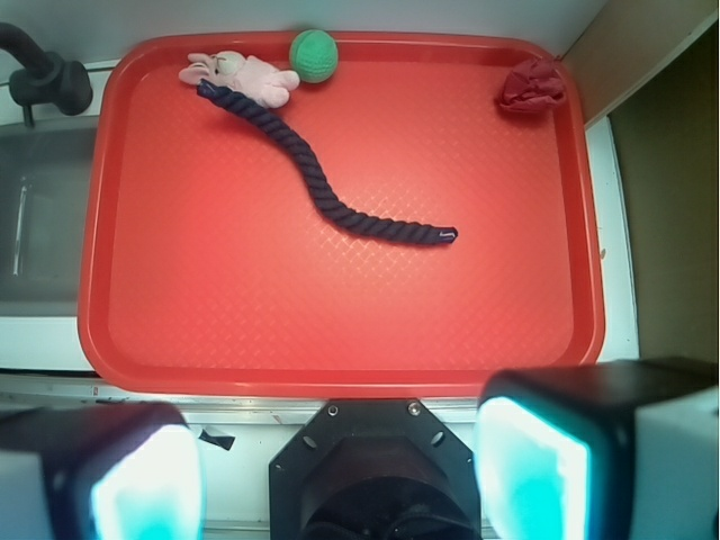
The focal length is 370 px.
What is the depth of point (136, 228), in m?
0.302
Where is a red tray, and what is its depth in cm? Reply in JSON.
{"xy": [339, 326], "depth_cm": 29.6}
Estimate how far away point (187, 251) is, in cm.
30.1
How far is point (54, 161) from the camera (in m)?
0.318
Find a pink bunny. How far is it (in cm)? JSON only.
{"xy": [242, 77], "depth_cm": 28.7}
